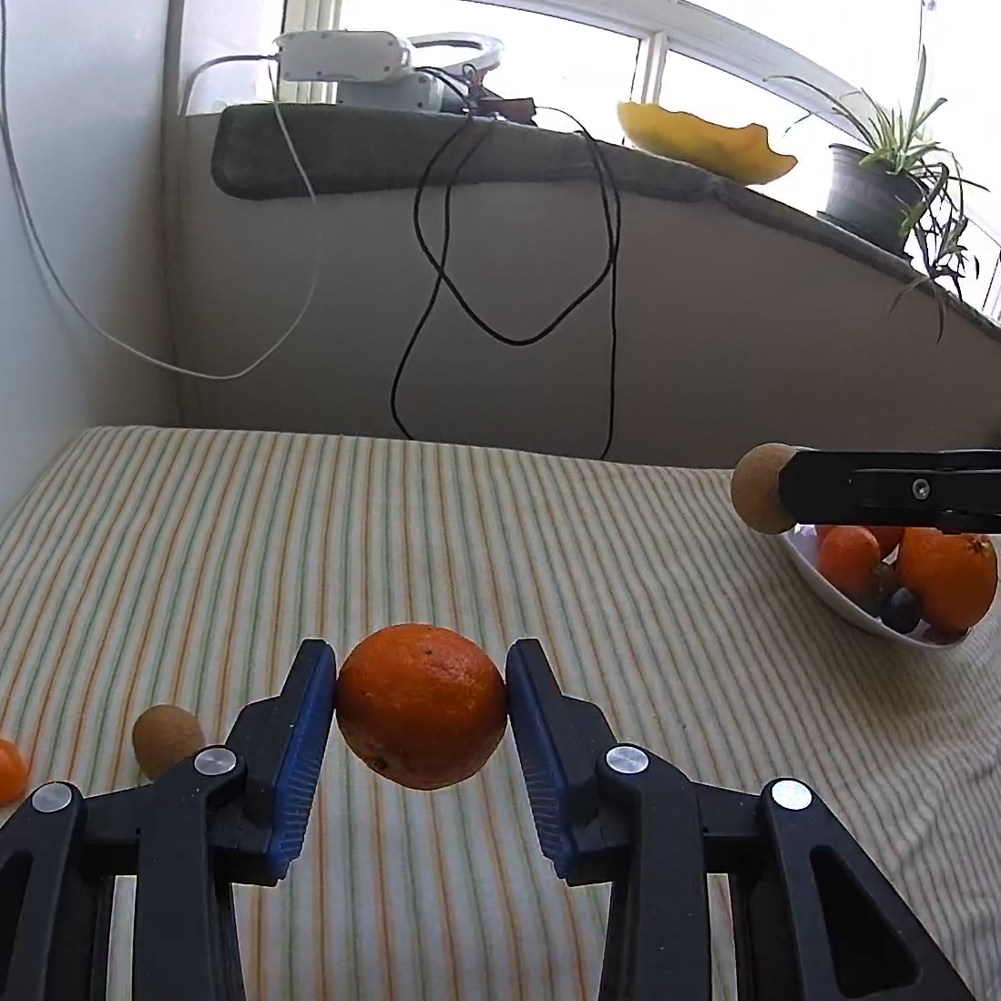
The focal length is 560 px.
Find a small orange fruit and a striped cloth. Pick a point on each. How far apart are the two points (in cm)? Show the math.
Small orange fruit: pixel (419, 696), depth ≈ 10.3 cm
Striped cloth: pixel (423, 951), depth ≈ 12.5 cm
Gap across the image ≈ 9.2 cm
Depth gap = 12.5 − 10.3 = 2.2 cm
Straight-line distance = √(gap across the image² + depth gap²) = √(9.2² + 2.2²) = 9.5 cm
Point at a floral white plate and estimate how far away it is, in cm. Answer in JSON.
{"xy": [843, 606], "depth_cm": 21.5}
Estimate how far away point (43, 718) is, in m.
0.165
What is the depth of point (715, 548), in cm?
28.2
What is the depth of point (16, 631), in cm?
19.0
